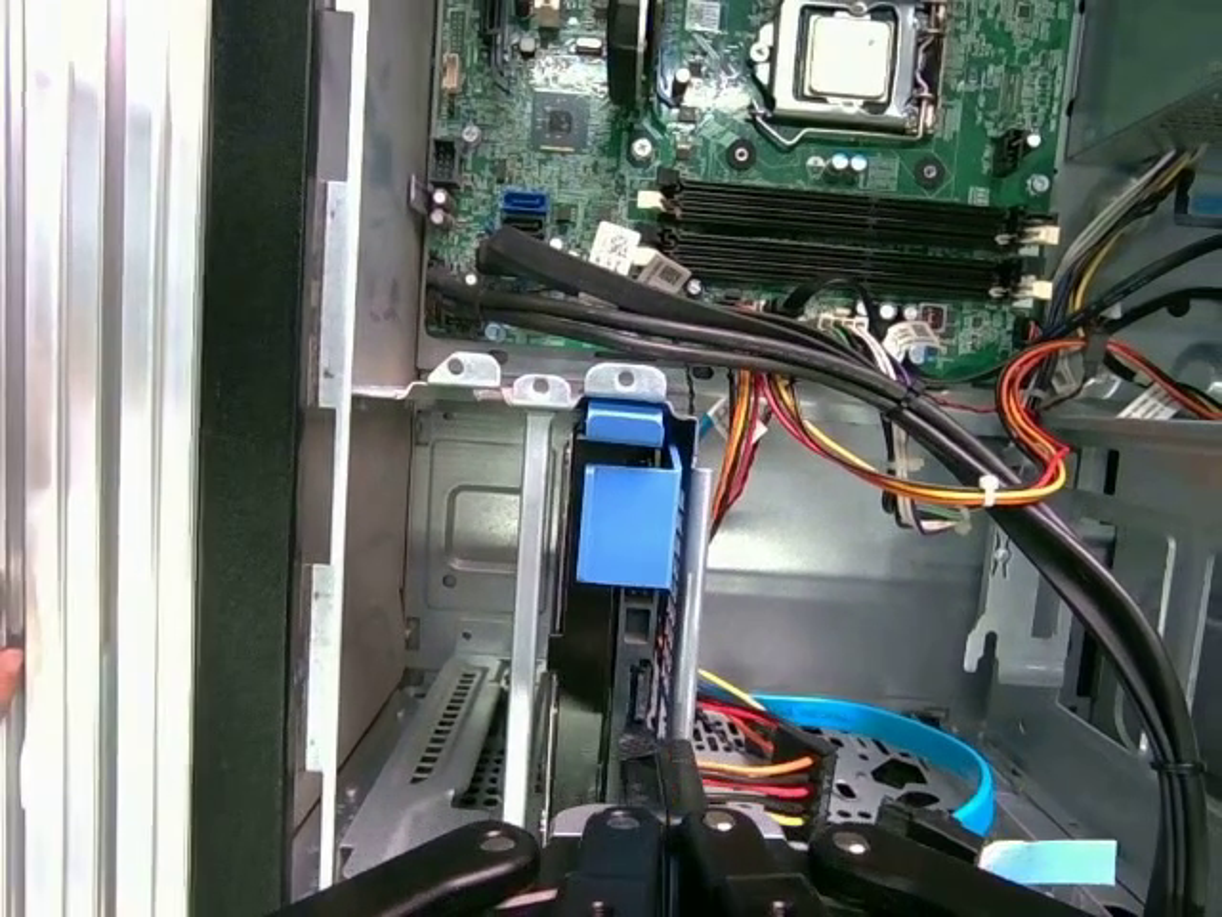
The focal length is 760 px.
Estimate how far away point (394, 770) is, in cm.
22.5
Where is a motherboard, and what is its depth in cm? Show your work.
Location: (766, 148)
Endpoints: (432, 146), (1051, 191)
Span in the image = √((1051 − 432)² + (191 − 146)²) = 621 px
Physical span ≈ 24.4 cm
Distance from the camera = focal length × physical span / span in the image = 760 × 24.4 / 621 = 29.9 cm
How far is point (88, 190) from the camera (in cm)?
14.2
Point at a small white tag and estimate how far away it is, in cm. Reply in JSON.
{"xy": [613, 249], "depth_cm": 23.1}
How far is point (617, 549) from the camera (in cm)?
16.6
